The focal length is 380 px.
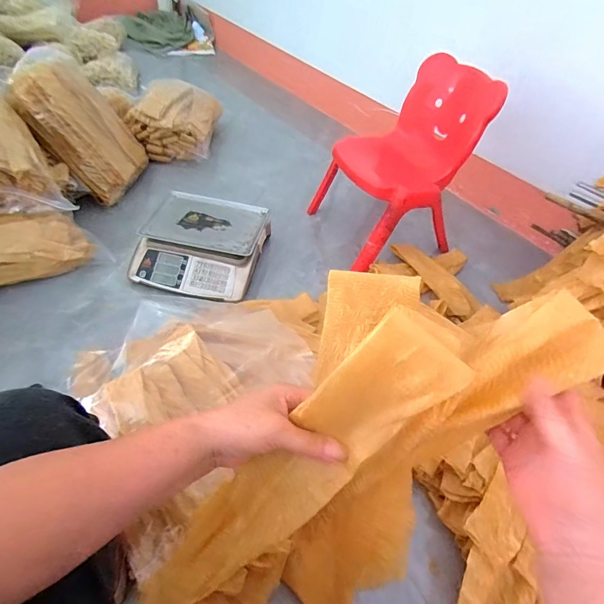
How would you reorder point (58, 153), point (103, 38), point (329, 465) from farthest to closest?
point (103, 38) > point (58, 153) > point (329, 465)

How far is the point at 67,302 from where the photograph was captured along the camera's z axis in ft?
3.363

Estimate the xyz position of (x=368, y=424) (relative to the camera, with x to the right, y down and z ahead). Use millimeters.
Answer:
(55, 101, 310)

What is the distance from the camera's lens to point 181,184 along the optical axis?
1.439 meters

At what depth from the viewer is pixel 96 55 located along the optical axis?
1.939 metres

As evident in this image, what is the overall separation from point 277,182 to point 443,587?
4.270ft

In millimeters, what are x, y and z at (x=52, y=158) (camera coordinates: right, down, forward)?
(-795, -457, 1194)

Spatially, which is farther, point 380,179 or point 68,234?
point 380,179

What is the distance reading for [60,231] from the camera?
41.08 inches

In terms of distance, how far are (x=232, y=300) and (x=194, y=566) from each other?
0.743 m

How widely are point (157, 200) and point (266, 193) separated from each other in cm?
41.4

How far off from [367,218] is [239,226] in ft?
1.987

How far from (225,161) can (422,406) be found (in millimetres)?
1434

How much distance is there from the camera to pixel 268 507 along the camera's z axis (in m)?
0.345

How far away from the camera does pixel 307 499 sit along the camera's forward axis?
0.333m

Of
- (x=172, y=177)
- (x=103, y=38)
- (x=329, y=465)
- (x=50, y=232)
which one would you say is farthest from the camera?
(x=103, y=38)

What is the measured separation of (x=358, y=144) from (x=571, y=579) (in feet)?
4.066

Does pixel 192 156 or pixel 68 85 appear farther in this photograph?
pixel 192 156

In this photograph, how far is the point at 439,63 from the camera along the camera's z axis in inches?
42.36

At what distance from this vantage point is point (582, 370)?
0.953 feet

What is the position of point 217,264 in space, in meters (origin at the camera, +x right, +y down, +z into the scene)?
(-0.239, -0.105, 1.062)

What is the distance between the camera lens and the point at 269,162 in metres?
1.545

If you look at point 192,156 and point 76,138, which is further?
point 192,156
